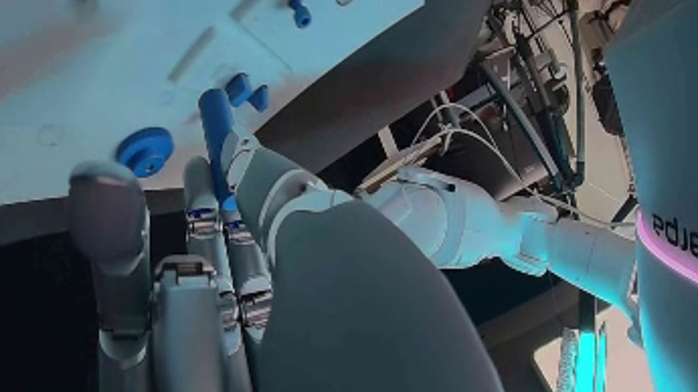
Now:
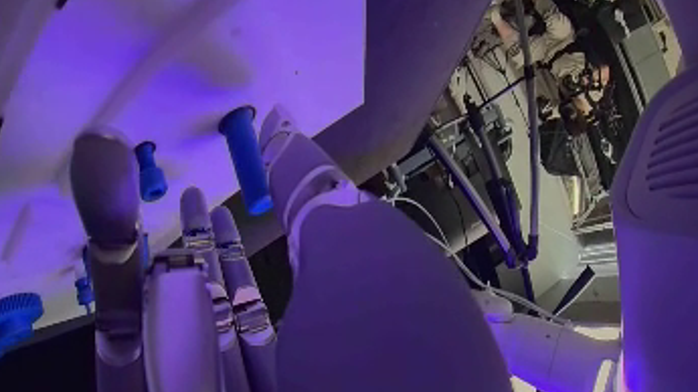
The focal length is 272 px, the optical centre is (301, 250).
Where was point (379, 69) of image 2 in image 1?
out of view
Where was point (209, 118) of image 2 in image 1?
out of view
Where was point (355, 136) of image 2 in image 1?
[416, 39]
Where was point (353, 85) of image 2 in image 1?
out of view
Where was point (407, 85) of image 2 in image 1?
out of view
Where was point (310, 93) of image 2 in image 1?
out of view
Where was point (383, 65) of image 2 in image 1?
out of view
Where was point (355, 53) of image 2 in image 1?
out of view
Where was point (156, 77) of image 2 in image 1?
out of view
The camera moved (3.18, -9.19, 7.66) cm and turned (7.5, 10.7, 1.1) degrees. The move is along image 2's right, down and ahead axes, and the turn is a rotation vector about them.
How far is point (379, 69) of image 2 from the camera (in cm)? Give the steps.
In image 1: out of view, so can't triangulate
Estimated depth ≈ 19.0 cm
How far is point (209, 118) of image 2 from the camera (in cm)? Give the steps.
In image 1: out of view, so can't triangulate
Estimated depth ≈ 12.8 cm
